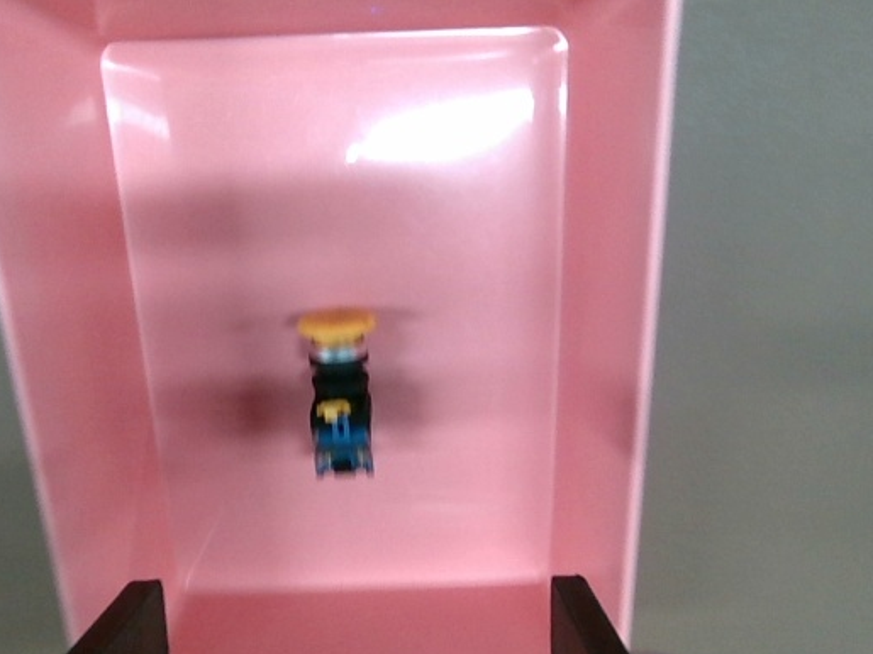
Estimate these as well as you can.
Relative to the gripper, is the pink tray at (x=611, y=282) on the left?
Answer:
No.
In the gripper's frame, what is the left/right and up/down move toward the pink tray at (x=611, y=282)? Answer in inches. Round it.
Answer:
right: 4; up: 3
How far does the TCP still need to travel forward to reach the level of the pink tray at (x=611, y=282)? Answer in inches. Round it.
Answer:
5
